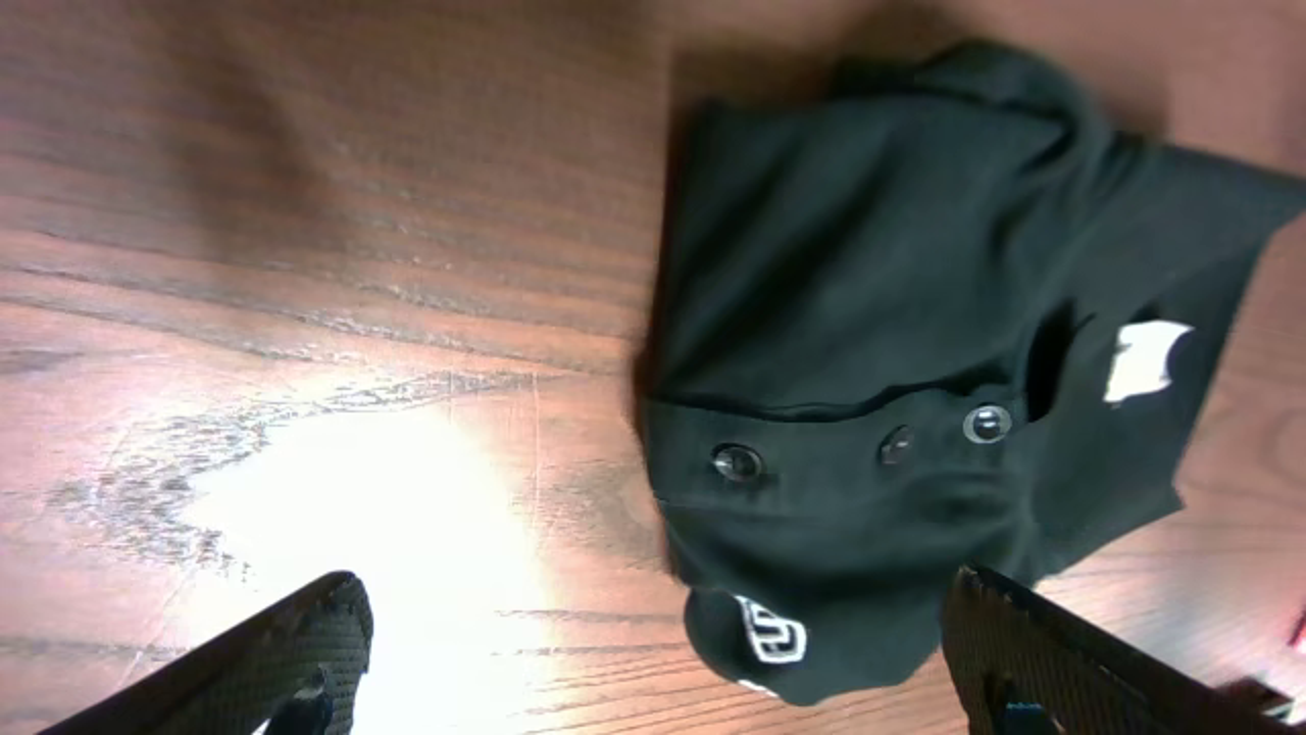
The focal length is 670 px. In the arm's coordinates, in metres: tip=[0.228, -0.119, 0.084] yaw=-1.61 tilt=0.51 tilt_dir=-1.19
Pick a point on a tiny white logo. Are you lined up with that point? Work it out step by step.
Tiny white logo: at (1145, 339)
Going straight down, the gripper lands at: (490, 409)
Offset right in the image: about 0.240 m
Offset up in the image: about 0.005 m
Image right, in the arm's axes = (cos(yaw), sin(yaw)) = (cos(-1.61), sin(-1.61)) = (-0.039, -0.999)
Image up, in the arm's axes = (-sin(yaw), cos(yaw)) = (0.999, -0.039)
Move = offset right * image right + offset up * image up = 0.240 * (-0.039, -0.999) + 0.005 * (0.999, -0.039) = (-0.004, -0.240) m
Goal = tip + move = (0.228, -0.119) + (-0.004, -0.240) = (0.224, -0.359) m
Distance to move = sqrt((-0.004)^2 + (-0.240)^2) = 0.240 m
Lined up (within 0.02 m)? 0.240 >= 0.02, so no
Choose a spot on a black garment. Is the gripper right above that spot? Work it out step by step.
Black garment: at (927, 235)
Going straight down, the gripper lands at: (490, 409)
Offset right in the image: about 0.106 m
Offset up in the image: about 0.047 m
Image right, in the arm's axes = (cos(yaw), sin(yaw)) = (cos(-1.61), sin(-1.61)) = (-0.039, -0.999)
Image up, in the arm's axes = (-sin(yaw), cos(yaw)) = (0.999, -0.039)
Move = offset right * image right + offset up * image up = 0.106 * (-0.039, -0.999) + 0.047 * (0.999, -0.039) = (0.043, -0.108) m
Goal = tip + move = (0.228, -0.119) + (0.043, -0.108) = (0.271, -0.227) m
Distance to move = sqrt(0.043^2 + (-0.108)^2) = 0.116 m
Lined up (within 0.02 m)? 0.116 >= 0.02, so no
